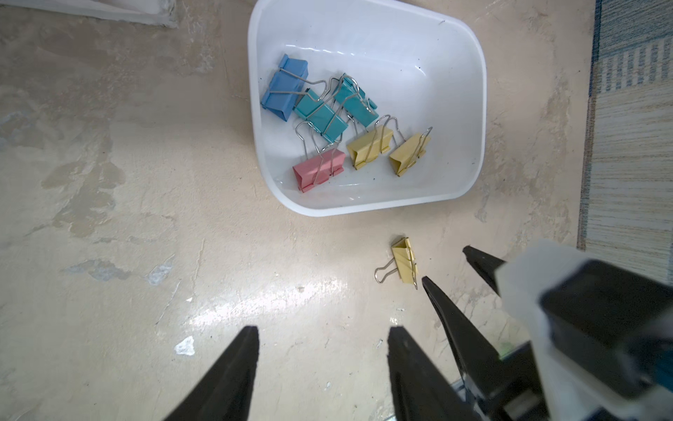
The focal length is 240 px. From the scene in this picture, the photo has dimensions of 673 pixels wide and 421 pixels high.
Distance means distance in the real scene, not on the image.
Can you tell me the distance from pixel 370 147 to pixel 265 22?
137 millimetres

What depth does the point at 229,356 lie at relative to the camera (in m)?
0.08

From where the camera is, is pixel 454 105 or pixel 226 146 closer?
pixel 226 146

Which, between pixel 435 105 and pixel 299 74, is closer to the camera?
pixel 299 74

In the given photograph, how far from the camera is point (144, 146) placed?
190 millimetres

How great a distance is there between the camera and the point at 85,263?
0.18m

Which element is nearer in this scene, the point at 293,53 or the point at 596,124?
the point at 293,53

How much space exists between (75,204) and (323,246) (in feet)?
0.68

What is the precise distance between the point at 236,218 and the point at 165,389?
0.502 feet

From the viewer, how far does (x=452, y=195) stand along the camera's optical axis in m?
0.24

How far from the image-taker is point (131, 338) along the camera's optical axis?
0.640ft

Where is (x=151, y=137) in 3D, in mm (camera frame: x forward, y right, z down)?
(191, -141, -51)

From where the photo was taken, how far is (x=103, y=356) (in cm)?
18.8

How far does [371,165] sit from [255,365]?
221 mm

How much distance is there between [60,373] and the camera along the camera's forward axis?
17.8cm

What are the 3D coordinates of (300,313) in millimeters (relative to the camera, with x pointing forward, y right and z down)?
(257, -27, 111)

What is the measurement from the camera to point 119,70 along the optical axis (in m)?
0.18
